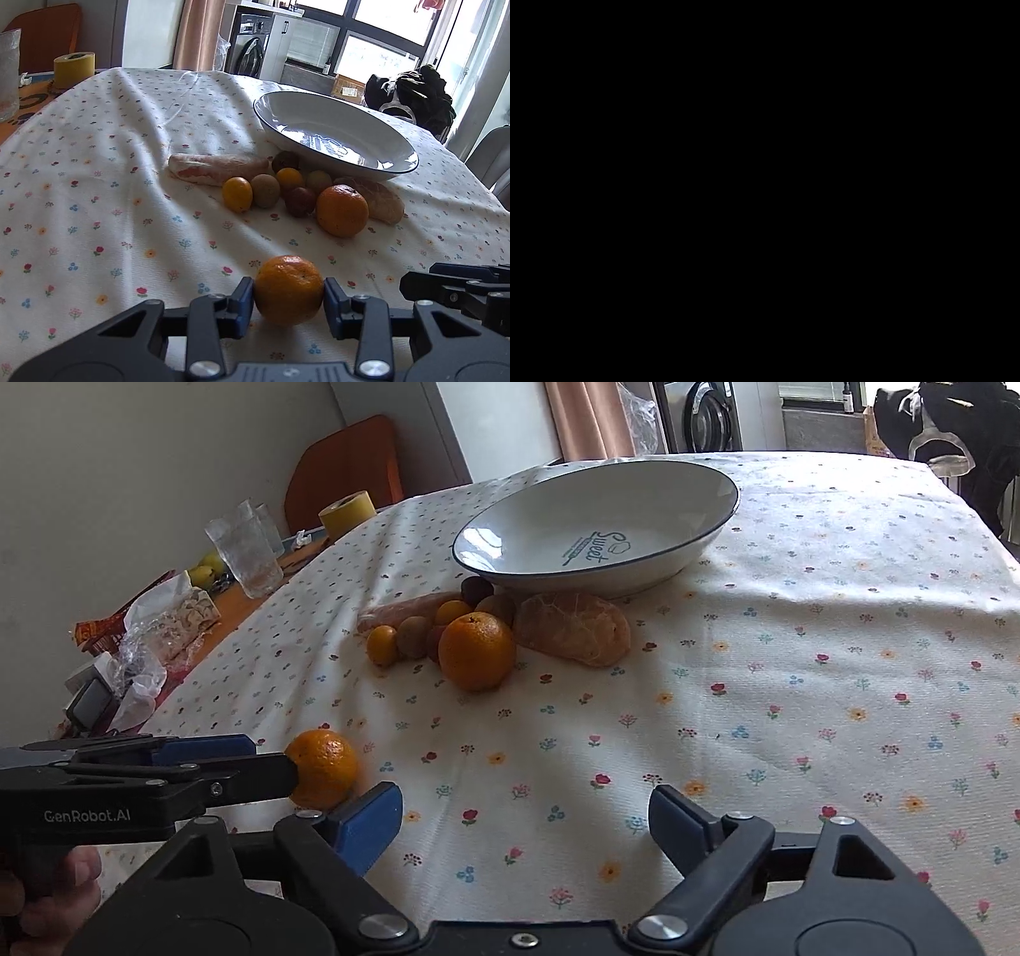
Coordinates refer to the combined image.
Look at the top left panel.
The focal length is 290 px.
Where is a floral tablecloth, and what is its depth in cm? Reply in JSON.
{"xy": [79, 189], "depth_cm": 18.9}
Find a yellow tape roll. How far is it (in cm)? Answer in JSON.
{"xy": [74, 69], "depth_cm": 33.4}
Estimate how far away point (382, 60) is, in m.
2.489
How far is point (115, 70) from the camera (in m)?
0.410
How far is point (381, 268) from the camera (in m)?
0.218
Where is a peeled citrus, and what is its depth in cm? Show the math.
Position in the image: (383, 199)
Endpoints: (353, 178), (400, 221)
Size in the image = √((400 − 353)² + (221 − 178)²) = 64 px
Physical size ≈ 6.2 cm
Distance = focal length × physical size ÷ size in the image = 290 × 6.2 ÷ 64 = 28.1 cm
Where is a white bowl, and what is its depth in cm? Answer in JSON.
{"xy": [371, 158], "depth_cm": 35.9}
